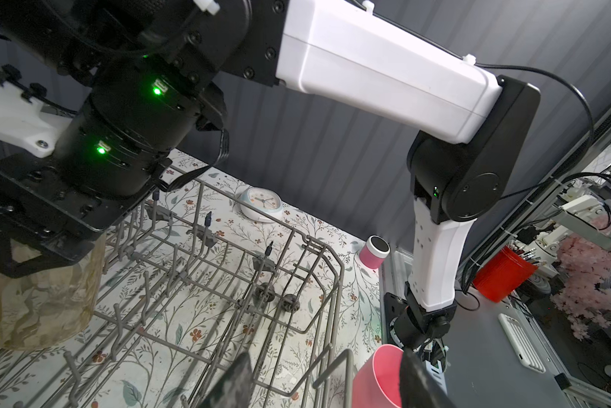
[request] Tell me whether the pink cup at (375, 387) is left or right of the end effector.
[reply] right
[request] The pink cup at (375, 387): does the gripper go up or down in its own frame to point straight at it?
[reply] down
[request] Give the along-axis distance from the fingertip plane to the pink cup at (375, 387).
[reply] approximately 13.6 cm
